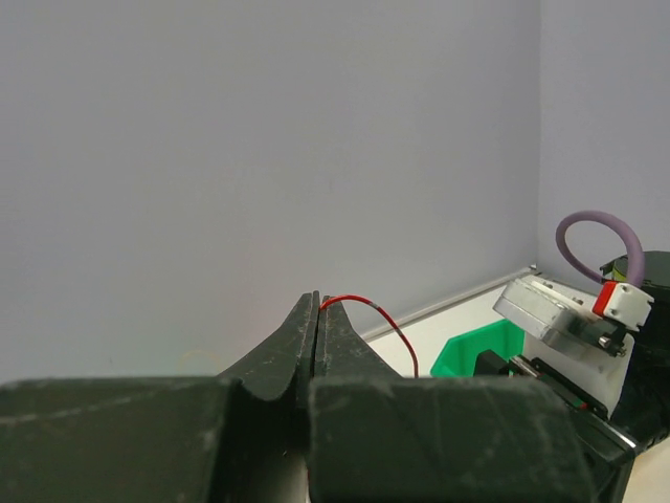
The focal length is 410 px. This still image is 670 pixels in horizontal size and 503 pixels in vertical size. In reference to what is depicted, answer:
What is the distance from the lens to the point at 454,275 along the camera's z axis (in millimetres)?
939

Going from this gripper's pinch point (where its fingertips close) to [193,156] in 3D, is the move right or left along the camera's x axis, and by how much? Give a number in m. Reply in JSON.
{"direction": "left", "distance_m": 0.217}

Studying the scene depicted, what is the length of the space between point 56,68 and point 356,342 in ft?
2.041

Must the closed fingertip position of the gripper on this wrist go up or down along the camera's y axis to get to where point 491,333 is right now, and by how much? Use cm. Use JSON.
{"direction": "down", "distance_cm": 10.9}

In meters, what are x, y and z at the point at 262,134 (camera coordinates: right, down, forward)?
(-0.123, -0.199, 0.664)

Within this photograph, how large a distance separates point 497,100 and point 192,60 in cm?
60.6

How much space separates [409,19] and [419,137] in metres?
0.205

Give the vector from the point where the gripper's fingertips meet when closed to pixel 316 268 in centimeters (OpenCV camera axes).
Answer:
(-3.5, 0.5, 63.0)

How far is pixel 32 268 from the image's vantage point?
58.0 cm

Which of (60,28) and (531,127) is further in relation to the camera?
(531,127)

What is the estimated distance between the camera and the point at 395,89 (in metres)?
0.742

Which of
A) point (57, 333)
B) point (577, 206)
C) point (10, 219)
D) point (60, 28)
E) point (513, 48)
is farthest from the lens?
point (577, 206)

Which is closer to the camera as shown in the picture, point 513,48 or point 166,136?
point 166,136

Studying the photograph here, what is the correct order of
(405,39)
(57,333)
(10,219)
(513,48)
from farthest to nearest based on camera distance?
(513,48), (405,39), (57,333), (10,219)

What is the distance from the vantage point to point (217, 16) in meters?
0.585

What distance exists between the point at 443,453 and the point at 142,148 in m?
0.658

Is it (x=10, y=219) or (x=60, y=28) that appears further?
(x=10, y=219)

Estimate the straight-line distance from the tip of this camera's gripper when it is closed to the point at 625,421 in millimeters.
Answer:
212

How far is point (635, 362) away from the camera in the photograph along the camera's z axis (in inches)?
10.23

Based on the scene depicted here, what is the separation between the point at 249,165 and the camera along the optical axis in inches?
26.39

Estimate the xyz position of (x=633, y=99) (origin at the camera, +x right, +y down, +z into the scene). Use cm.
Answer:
(54.1, -28.9, 74.1)

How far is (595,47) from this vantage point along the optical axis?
0.774 m

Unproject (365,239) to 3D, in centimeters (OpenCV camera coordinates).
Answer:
(5.5, -3.5, 80.8)

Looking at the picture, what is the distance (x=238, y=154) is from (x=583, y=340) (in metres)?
0.573

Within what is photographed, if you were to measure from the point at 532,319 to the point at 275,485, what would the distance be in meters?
0.195

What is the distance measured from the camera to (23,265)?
57.4cm

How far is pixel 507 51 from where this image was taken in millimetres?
825
